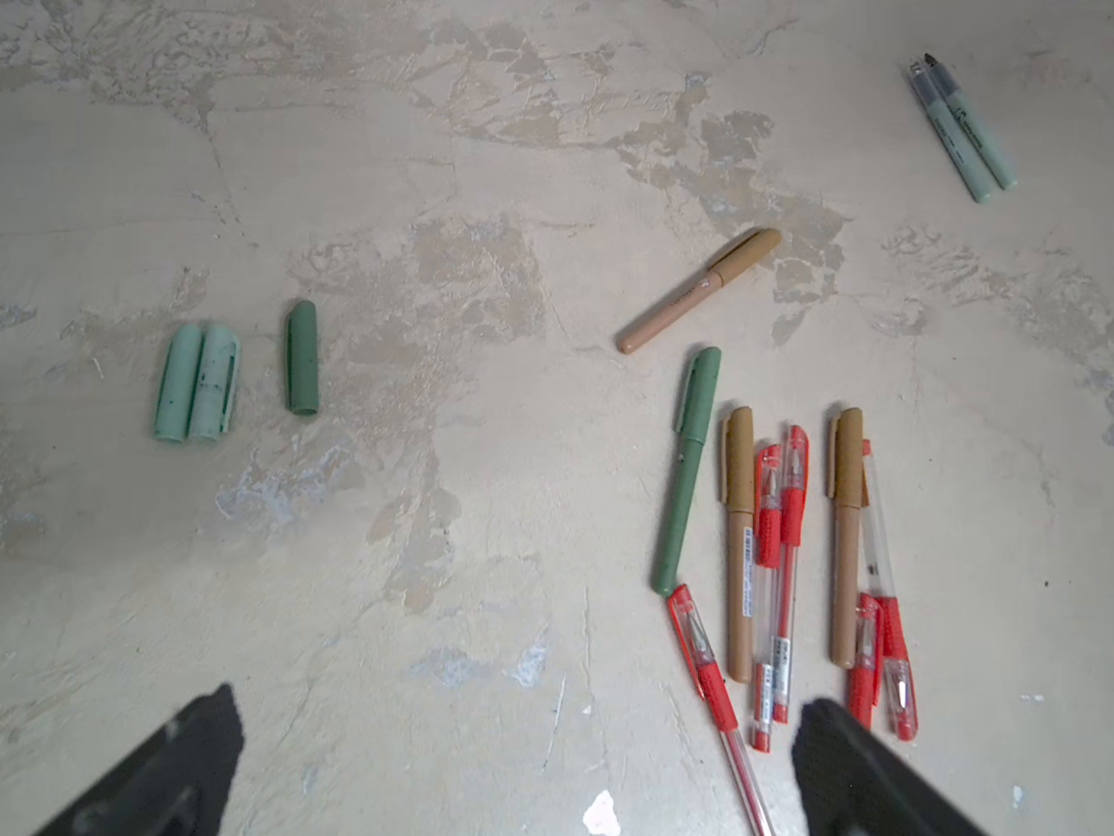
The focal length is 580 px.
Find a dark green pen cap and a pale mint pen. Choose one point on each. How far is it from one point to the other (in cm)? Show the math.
Dark green pen cap: at (302, 322), depth ≈ 31.0 cm
Pale mint pen: at (954, 95), depth ≈ 45.7 cm
Offset in the image plane ≈ 49.5 cm
Depth offset = 45.7 - 31.0 = 14.7 cm
Distance = sqrt(offset in the image plane^2 + depth offset^2) = sqrt(49.5^2 + 14.7^2) = 51.6 cm
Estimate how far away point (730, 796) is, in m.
0.283
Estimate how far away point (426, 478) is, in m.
0.306
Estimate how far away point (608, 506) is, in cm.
31.7
